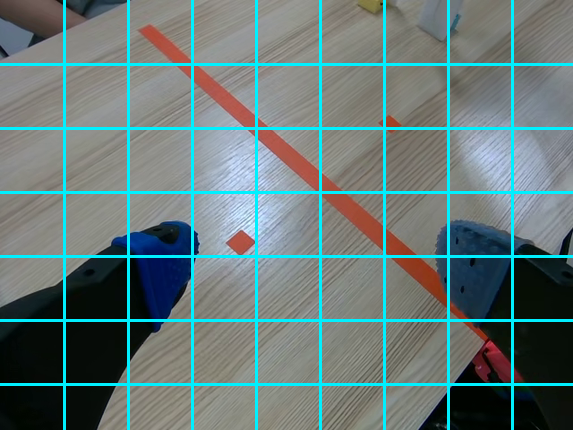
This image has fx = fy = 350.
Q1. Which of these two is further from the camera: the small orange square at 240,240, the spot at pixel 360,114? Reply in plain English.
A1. Given the small orange square at 240,240 and the spot at pixel 360,114, the farther one from the lens is the spot at pixel 360,114.

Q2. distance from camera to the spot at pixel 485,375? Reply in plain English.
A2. The distance between the lens and the spot at pixel 485,375 is 30.0 centimeters.

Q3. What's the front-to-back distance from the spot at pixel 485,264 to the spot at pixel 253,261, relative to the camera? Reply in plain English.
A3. In this image, the spot at pixel 253,261 is behind the spot at pixel 485,264 by roughly 22.9 centimeters.

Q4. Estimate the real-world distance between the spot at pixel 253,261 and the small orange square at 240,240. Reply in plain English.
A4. The small orange square at 240,240 lies at a distance from the spot at pixel 253,261 of about 2.4 centimeters.

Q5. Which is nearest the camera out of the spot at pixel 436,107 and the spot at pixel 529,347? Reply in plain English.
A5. Of the spot at pixel 436,107 and the spot at pixel 529,347, the lower depth value goes to the spot at pixel 529,347.

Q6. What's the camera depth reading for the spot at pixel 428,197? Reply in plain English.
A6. The camera is separated from the spot at pixel 428,197 by 35.6 centimeters.

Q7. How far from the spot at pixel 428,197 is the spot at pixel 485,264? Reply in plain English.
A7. The vector from the spot at pixel 485,264 to the spot at pixel 428,197 has a length of 27.8 centimeters.

